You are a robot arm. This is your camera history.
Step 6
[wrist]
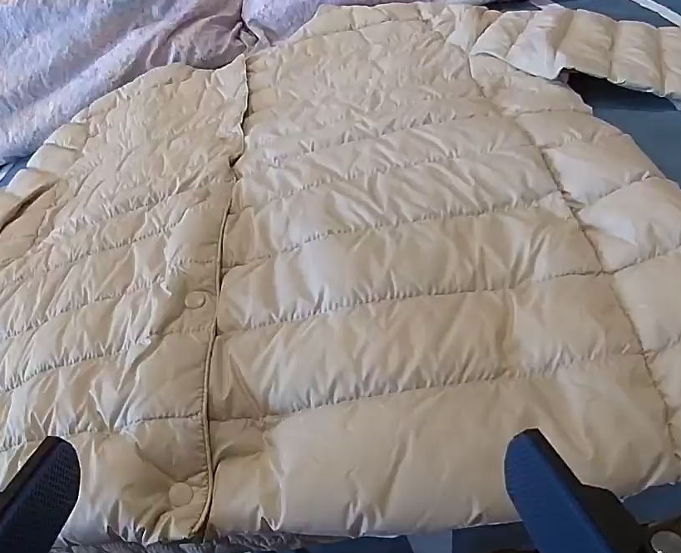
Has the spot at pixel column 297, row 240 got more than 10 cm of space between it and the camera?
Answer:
yes
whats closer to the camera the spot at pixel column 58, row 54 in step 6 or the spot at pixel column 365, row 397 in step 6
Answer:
the spot at pixel column 365, row 397 in step 6
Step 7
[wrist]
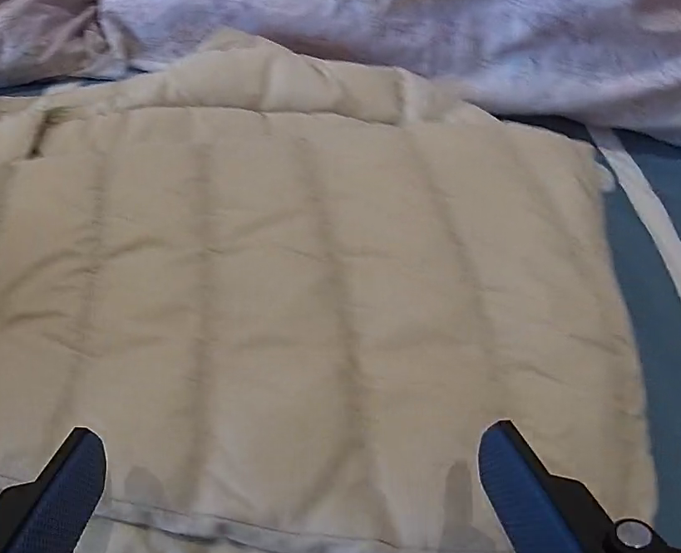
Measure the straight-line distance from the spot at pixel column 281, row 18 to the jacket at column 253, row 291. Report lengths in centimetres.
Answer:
around 20.1 cm
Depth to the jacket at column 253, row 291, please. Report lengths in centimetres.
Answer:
around 16.7 cm
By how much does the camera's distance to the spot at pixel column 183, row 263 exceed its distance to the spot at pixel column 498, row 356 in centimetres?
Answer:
around 2.5 cm
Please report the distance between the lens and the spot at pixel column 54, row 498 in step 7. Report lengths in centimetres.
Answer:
around 7.7 cm
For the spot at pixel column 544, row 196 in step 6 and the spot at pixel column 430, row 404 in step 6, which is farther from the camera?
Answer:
the spot at pixel column 544, row 196 in step 6
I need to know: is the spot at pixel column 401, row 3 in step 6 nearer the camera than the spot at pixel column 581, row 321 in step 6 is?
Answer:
no
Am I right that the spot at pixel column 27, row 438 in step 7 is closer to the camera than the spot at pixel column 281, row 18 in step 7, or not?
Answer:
yes
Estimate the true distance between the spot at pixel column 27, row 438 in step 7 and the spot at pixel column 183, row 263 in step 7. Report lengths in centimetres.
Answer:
around 8.1 cm
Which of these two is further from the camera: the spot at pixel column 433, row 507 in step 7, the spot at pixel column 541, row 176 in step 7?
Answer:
the spot at pixel column 541, row 176 in step 7
